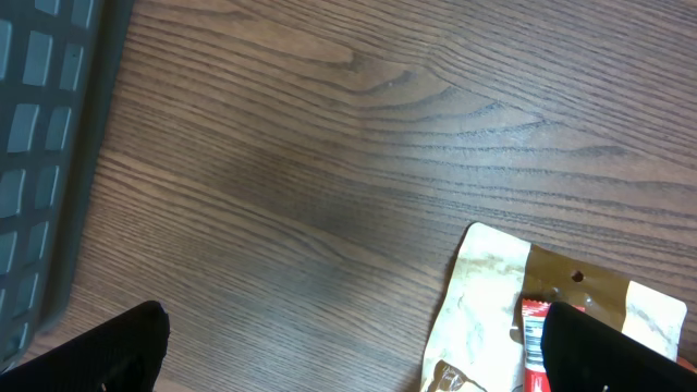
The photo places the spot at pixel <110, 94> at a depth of 25.1 cm.
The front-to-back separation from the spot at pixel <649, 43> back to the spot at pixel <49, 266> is 4.2 cm.
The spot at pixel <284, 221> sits 25.4 cm from the camera.
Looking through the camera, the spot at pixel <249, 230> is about 25.7 cm away.
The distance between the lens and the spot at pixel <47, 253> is 25.3 cm.
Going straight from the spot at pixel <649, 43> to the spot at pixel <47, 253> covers 43.0 cm.
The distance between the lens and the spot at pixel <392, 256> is 25.0 cm.
